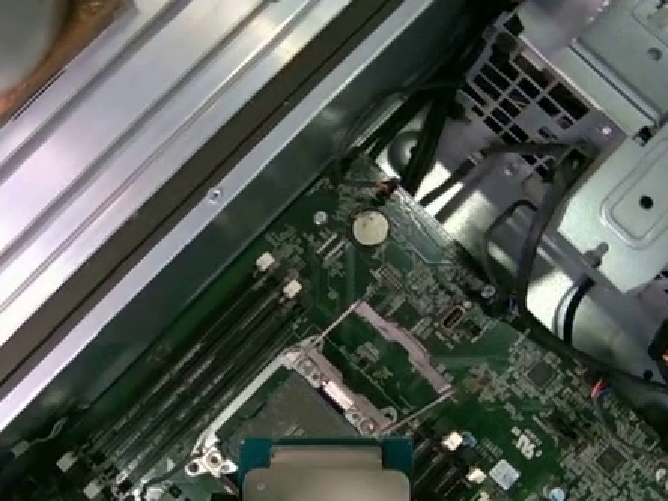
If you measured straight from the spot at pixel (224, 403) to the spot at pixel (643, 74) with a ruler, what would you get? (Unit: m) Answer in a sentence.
Going straight from the spot at pixel (224, 403) to the spot at pixel (643, 74) covers 0.255 metres.
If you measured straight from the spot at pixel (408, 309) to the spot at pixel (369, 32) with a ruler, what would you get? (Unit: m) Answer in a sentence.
Going straight from the spot at pixel (408, 309) to the spot at pixel (369, 32) covers 0.175 metres.
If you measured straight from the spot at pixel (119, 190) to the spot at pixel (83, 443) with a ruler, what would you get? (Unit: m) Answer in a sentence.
Going straight from the spot at pixel (119, 190) to the spot at pixel (83, 443) covers 0.148 metres.
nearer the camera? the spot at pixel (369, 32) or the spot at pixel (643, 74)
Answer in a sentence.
Between the spot at pixel (643, 74) and the spot at pixel (369, 32), the nearer to the camera turns out to be the spot at pixel (369, 32).
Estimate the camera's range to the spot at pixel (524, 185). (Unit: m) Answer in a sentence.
The spot at pixel (524, 185) has a depth from the camera of 0.359 metres.
